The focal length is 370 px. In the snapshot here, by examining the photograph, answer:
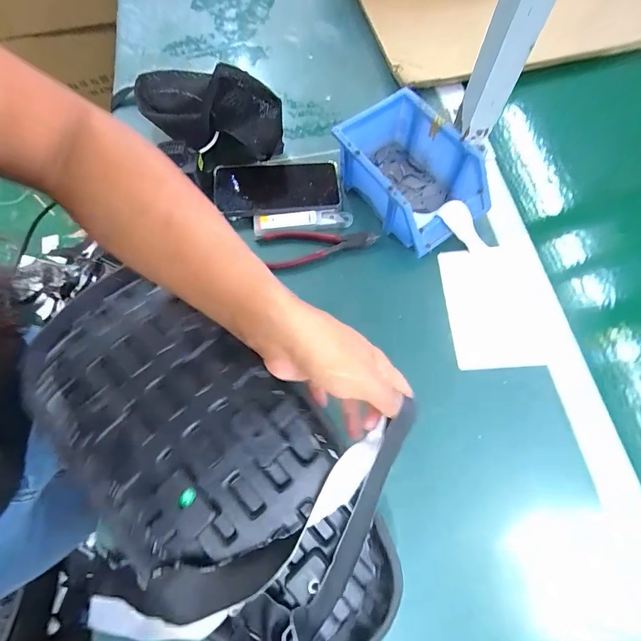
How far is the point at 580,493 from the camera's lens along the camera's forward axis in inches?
15.68

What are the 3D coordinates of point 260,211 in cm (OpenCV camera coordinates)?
(-7.8, -14.3, 48.0)

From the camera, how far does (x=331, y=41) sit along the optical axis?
65.2cm

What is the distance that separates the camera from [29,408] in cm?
33.1

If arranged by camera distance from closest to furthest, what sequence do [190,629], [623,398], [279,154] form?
[190,629] → [623,398] → [279,154]

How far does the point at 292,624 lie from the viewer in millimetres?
265

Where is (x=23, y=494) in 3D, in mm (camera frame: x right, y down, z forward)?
(-309, 181, 382)

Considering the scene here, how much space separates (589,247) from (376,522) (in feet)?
3.01

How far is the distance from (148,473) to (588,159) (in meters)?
0.98

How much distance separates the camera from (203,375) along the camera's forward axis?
1.090 ft

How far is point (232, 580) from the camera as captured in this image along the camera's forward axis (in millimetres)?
270

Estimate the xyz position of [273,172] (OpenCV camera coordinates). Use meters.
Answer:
(-0.065, -0.203, 0.505)

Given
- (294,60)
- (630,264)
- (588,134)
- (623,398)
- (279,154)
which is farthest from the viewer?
(630,264)

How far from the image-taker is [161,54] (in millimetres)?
642

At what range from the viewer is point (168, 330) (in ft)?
1.14

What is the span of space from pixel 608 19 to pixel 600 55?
0.10m

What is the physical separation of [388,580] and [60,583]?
2.906 ft

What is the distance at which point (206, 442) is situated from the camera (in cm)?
31.8

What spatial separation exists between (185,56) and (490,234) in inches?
23.73

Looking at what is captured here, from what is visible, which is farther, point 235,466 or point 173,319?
point 173,319

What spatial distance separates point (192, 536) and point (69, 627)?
74.4cm

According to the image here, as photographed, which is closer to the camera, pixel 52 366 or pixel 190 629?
pixel 190 629
